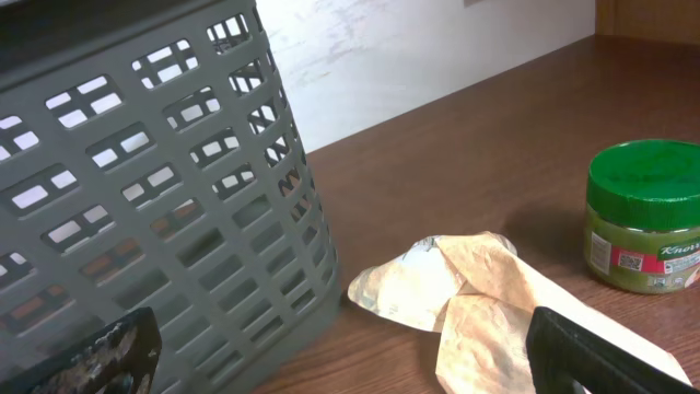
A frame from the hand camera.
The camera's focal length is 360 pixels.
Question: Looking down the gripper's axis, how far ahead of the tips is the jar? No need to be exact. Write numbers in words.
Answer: eleven centimetres

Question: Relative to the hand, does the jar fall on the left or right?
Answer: right

